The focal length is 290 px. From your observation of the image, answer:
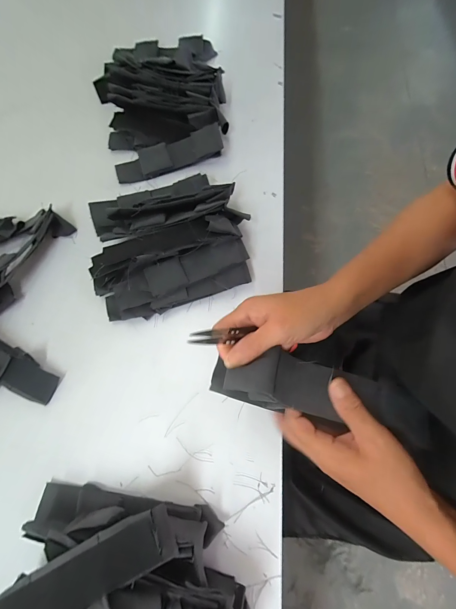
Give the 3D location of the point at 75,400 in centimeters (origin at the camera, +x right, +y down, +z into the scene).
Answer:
(-21.2, 13.4, 39.8)

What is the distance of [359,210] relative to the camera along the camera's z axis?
1387 mm

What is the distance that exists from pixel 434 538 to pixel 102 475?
13.95 inches

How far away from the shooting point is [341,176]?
1.411m

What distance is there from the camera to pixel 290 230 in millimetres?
1362

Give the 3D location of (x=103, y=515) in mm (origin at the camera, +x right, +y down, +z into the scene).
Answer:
(-139, 235, 319)

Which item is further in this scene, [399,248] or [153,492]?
[153,492]

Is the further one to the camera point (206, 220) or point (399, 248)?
point (206, 220)

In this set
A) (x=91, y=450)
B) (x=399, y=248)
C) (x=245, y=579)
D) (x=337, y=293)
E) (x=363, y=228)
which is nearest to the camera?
(x=337, y=293)

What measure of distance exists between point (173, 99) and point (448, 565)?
2.260ft

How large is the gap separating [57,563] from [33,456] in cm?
14.5

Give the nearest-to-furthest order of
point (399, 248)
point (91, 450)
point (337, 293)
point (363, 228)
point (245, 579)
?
1. point (337, 293)
2. point (399, 248)
3. point (245, 579)
4. point (91, 450)
5. point (363, 228)

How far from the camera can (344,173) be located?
1.414 m

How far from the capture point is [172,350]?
16.32 inches

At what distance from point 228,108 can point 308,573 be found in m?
1.394

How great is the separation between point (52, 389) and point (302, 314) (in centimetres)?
36.4

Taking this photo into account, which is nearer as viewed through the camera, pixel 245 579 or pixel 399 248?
pixel 399 248

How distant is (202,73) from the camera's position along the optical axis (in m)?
0.521

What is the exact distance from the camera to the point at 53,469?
1.211ft

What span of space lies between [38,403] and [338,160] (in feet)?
5.033

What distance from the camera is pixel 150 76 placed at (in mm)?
528

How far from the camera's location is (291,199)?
4.573ft

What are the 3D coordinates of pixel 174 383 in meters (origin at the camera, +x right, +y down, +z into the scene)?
(-0.074, 0.111, 0.400)
